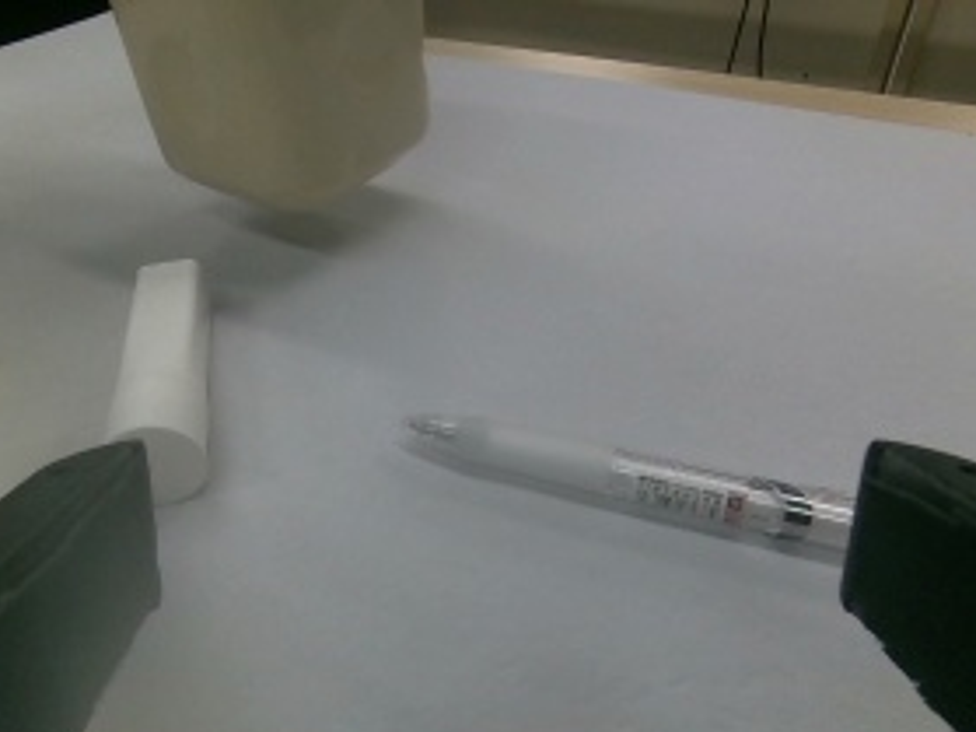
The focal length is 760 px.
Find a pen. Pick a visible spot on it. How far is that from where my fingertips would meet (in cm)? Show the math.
Where the fingertips would meet: at (489, 463), depth ≈ 11.2 cm
Pen: at (634, 474), depth ≈ 17.5 cm
Ahead = object depth − fingertip depth = 17.5 − 11.2 = 6.3 cm
Right of the fingertips ≈ 3.9 cm
Down from the fingertips ≈ 0.6 cm
Distance = √(ahead² + right² + down²) = √(6.3² + 3.9² + 0.6²) = 7.4 cm
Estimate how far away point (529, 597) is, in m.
0.159
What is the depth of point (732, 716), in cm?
13.7
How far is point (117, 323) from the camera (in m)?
0.249
